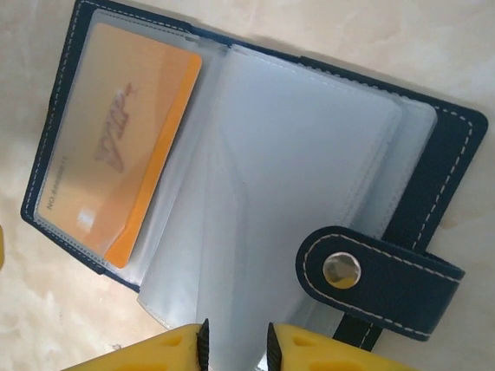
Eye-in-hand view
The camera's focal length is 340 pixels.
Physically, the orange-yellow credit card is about 0.086 m in length.
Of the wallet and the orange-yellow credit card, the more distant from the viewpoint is the orange-yellow credit card.
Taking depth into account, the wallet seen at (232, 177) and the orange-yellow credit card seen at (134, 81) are 0.058 m apart.
